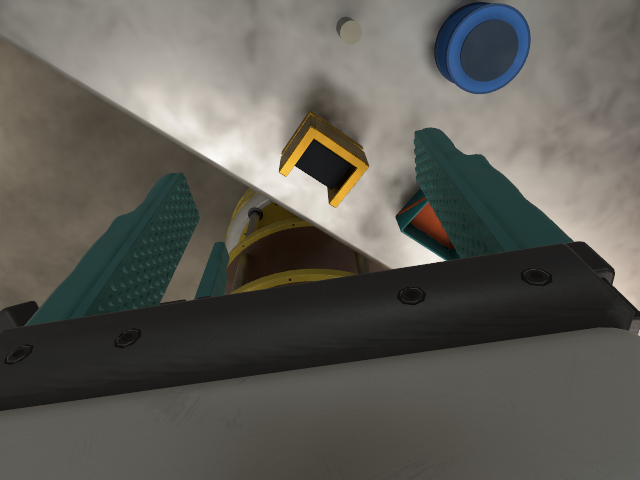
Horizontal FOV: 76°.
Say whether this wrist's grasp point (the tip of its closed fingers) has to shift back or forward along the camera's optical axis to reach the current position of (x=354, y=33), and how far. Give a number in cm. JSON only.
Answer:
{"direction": "forward", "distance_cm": 30.7}

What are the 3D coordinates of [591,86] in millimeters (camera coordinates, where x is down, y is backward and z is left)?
(-228, -607, -403)

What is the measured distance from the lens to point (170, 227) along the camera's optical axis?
0.517 ft

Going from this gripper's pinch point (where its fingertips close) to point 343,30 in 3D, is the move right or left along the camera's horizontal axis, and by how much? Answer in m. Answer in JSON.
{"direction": "right", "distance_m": 0.036}

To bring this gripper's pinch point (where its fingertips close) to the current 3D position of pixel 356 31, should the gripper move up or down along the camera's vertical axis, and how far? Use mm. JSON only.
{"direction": "up", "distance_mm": 221}

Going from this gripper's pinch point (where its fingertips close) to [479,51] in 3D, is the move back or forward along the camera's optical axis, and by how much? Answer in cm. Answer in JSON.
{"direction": "forward", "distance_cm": 33.6}

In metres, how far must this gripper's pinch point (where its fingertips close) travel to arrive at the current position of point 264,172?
0.50

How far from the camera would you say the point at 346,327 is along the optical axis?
2.59 inches

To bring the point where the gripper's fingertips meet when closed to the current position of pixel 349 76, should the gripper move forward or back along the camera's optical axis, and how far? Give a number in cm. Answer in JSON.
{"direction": "forward", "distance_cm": 40.8}

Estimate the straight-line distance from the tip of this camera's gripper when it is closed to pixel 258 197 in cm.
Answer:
110.9

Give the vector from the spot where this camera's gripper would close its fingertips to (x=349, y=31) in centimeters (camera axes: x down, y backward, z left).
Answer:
(-22.1, -30.6, -4.3)

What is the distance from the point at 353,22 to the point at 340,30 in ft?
0.06

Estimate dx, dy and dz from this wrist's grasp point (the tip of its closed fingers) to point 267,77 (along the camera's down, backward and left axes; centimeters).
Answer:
(-20.5, -40.6, 6.7)

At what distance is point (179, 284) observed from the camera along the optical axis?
1676 millimetres

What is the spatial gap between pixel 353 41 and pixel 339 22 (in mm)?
57

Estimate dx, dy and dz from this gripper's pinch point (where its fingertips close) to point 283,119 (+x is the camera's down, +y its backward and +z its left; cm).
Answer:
(-15.4, -43.8, 4.7)

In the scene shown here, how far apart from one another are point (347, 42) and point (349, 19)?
31 mm

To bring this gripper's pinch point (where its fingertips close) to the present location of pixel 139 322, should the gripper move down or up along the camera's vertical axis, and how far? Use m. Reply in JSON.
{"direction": "down", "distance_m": 0.044}

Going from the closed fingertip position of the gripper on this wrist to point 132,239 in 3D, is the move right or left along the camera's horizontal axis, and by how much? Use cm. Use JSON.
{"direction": "left", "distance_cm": 5.2}

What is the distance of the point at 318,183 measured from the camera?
0.68 metres
